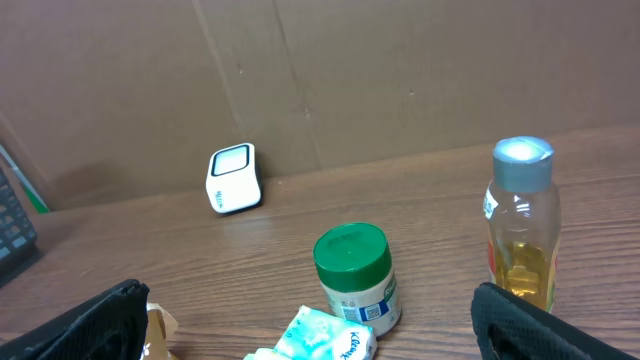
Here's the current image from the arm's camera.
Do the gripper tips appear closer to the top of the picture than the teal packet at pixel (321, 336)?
yes
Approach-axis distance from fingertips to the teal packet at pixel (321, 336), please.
around 11.4 centimetres
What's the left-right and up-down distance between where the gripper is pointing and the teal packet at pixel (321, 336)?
0.3 centimetres right, then 15.5 centimetres down
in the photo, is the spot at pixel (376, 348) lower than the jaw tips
yes
